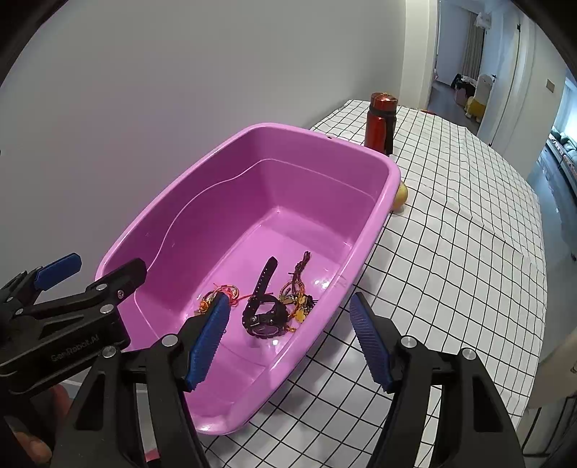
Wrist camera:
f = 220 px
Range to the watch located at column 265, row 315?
Maybe 30.6 cm.
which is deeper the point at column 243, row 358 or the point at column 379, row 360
The point at column 243, row 358, it's more distant.
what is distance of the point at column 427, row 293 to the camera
I'd say 33.0 cm.
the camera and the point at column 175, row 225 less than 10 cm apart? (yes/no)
no
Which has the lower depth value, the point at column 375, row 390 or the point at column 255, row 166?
the point at column 375, row 390
